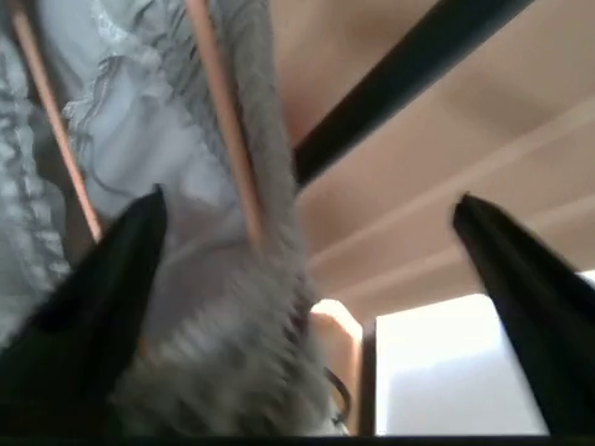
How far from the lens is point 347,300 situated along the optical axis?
4.094ft

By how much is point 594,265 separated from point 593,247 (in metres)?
0.065

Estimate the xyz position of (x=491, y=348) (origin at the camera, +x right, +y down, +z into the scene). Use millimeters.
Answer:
(454, 296, 962)

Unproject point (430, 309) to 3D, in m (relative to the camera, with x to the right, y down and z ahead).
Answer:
(0.363, 0.236, 1.120)

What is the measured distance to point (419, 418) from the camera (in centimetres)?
105.5

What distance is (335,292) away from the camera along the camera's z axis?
1.210 meters

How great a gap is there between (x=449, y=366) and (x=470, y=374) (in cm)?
6.0

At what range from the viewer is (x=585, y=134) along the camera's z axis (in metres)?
0.496

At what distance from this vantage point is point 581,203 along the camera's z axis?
2.093 ft

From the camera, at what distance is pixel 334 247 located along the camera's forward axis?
3.059 ft

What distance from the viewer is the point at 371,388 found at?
1.188m

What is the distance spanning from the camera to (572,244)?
0.728 metres

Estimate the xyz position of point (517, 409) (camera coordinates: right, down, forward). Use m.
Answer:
(0.471, 0.400, 0.878)

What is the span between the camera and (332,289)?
46.94 inches
